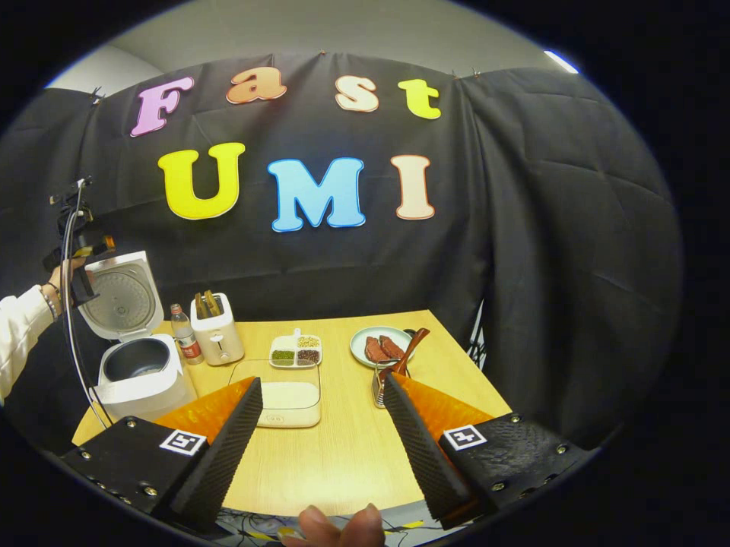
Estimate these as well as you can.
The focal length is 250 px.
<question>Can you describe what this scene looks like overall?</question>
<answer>A light wooden table is set up in front of a black cloth backdrop decorated with colorful letters. Several kitchen items and some food sit on the table, and a person's arm reaches in from the left. Two black and orange gripper jaws extend into the view from the bottom.</answer>
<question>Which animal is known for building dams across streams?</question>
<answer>The beaver</answer>
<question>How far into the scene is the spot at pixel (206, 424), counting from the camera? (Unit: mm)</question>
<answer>70</answer>
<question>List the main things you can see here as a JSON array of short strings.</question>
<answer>["table", "black curtain", "colorful letters", "white rice cooker", "bottle", "white toaster-like container", "divided dish", "plate with meat", "utensil with brown handle", "gripper jaws", "person's arm", "fingers"]</answer>
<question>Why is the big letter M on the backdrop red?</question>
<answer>The letter M is blue, not red.</answer>
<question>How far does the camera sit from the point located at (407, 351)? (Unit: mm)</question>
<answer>528</answer>
